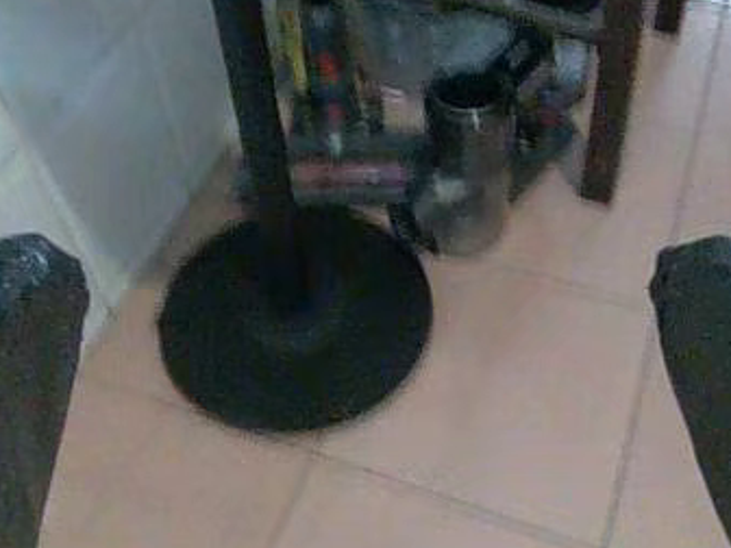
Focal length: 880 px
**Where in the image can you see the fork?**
I can't spot any fork.

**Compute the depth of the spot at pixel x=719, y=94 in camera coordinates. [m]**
1.107 meters

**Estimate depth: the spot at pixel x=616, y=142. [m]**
0.939 meters

